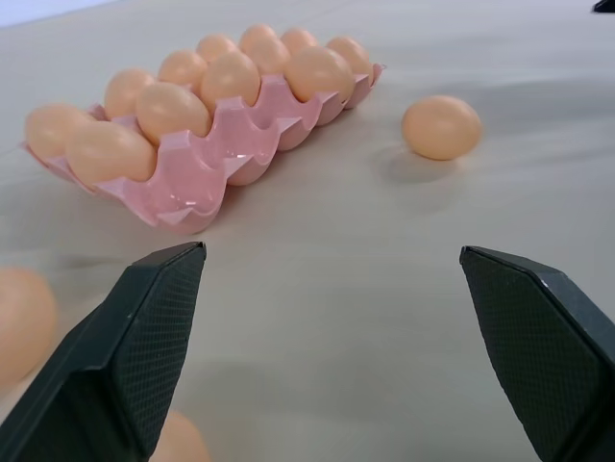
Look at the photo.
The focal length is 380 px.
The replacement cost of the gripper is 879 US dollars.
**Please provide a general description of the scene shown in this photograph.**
The photograph shows a pale, smooth surface on which a glossy pink holder filled with light brown eggs is resting. Further eggs lie loose on the surface, some of them partly out of view at the lower left. Dark gripper fingers extend into the view from the lower left and the right.

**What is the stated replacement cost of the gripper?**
The stated replacement cost of the gripper is 879 US dollars.

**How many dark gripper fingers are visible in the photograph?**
Two dark gripper fingers are visible.

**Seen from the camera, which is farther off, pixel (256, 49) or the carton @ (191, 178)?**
Pixel (256, 49)

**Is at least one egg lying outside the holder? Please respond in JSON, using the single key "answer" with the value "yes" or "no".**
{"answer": "yes"}

